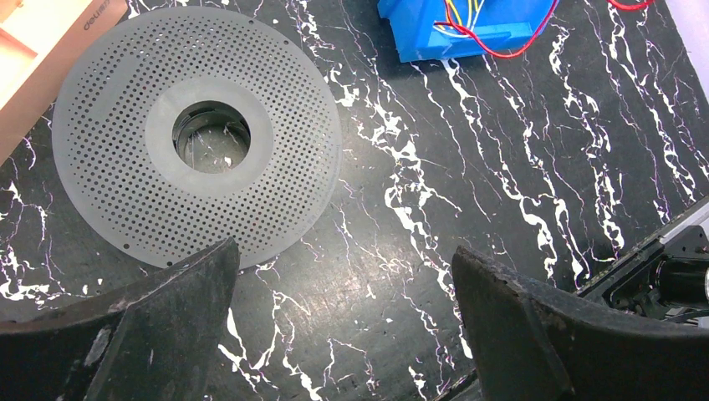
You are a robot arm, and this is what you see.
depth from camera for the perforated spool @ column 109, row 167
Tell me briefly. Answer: 24.2 cm from the camera.
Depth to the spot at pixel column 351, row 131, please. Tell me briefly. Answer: About 36.6 cm from the camera.
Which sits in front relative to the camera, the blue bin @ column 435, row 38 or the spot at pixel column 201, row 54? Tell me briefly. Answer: The spot at pixel column 201, row 54 sits closer.
